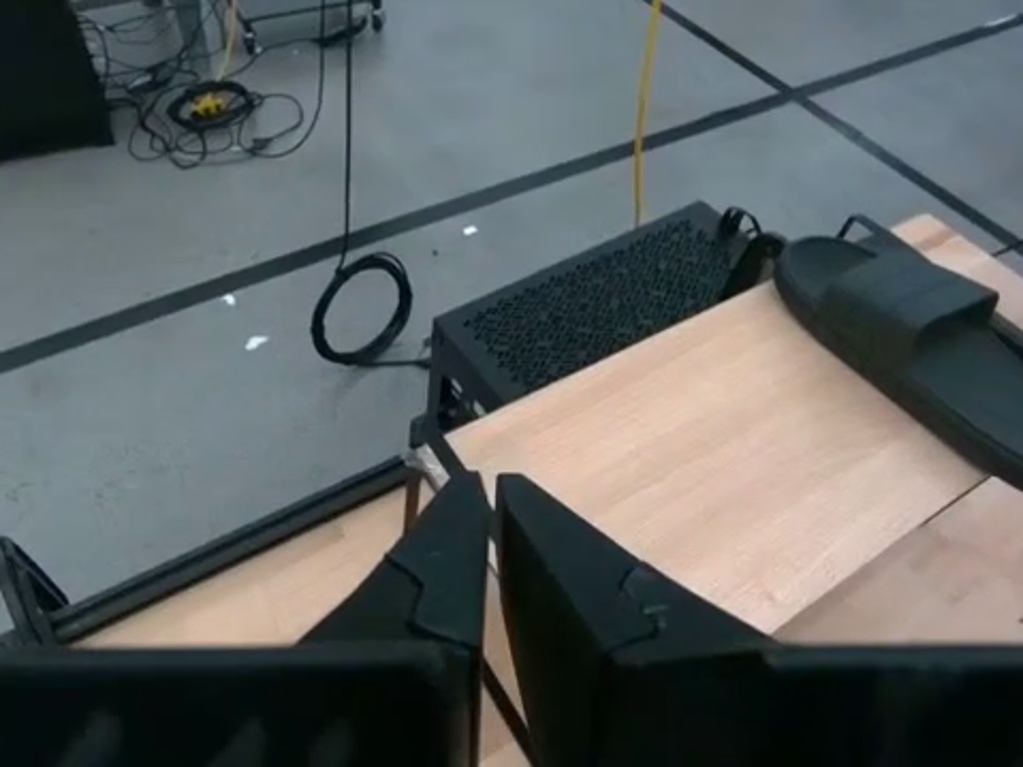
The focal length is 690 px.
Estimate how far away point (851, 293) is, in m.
0.471
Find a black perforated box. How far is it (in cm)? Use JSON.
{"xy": [543, 327], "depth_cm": 107.4}
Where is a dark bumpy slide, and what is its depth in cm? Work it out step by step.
Position in the image: (893, 310)
Edges: (908, 410), (999, 296)
Size in pixels = √((999 − 908)² + (410 − 296)²) = 146 px
Real size ≈ 10.2 cm
Depth = focal length × real size ÷ size in pixels = 690 × 10.2 ÷ 146 = 48.2 cm
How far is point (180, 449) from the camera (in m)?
1.589
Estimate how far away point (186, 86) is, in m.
2.481
